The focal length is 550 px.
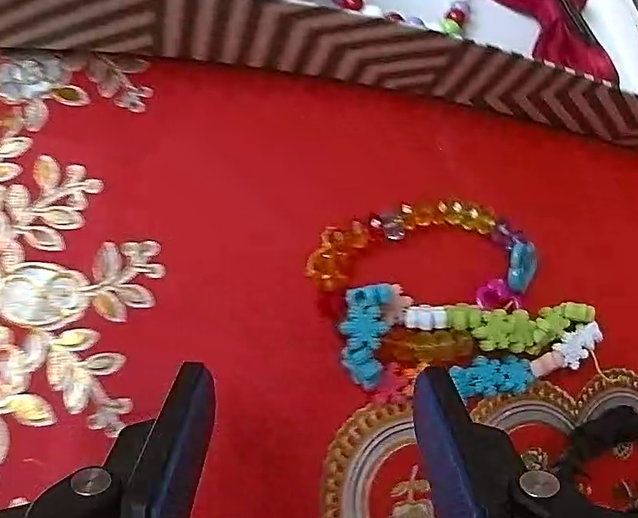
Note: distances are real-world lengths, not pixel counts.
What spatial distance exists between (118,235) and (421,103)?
123 mm

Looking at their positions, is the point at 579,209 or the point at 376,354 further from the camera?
the point at 579,209

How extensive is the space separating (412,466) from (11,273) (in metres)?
0.132

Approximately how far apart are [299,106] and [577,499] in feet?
0.511

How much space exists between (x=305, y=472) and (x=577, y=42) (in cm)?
22.0

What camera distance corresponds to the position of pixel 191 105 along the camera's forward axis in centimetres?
17.9

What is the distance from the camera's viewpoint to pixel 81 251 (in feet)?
0.496

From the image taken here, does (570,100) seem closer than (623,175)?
Yes

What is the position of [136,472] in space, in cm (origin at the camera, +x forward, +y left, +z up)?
(8.1, 3.0, -3.5)

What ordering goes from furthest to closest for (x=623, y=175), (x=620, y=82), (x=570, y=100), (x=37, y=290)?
(x=620, y=82)
(x=623, y=175)
(x=570, y=100)
(x=37, y=290)

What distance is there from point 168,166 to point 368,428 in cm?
10.2

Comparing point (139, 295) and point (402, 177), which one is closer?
point (139, 295)

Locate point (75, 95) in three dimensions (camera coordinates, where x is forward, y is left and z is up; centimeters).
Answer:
(16.8, 8.3, 5.6)

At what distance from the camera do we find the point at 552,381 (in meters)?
0.178

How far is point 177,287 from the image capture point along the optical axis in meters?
0.155

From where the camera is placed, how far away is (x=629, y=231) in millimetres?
215

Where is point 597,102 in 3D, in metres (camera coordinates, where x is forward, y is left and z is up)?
(0.201, -0.116, 0.065)

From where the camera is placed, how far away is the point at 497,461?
86mm

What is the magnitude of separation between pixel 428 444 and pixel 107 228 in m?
0.110

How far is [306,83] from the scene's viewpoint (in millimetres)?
194

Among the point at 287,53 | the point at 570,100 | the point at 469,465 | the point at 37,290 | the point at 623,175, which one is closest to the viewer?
the point at 469,465

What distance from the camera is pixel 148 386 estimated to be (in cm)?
14.3

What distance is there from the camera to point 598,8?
276mm
